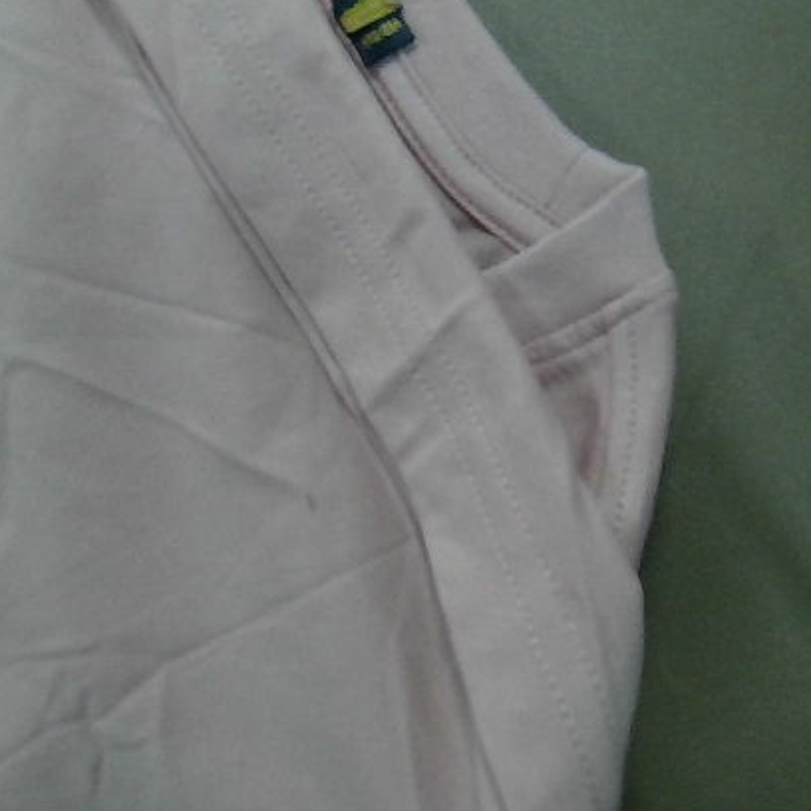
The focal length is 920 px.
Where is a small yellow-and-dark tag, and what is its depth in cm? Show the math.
Position in the image: (374, 14)
Opposite edges: (346, 35), (400, 2)
Size in the image = sqrt((400 - 346)^2 + (35 - 2)^2) = 63 px
Actual size ≈ 1.3 cm
Depth = focal length * actual size / size in the image = 920 * 1.3 / 63 = 19.0 cm
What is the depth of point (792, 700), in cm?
17.9
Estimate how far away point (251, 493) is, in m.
0.185
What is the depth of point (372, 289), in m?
0.176
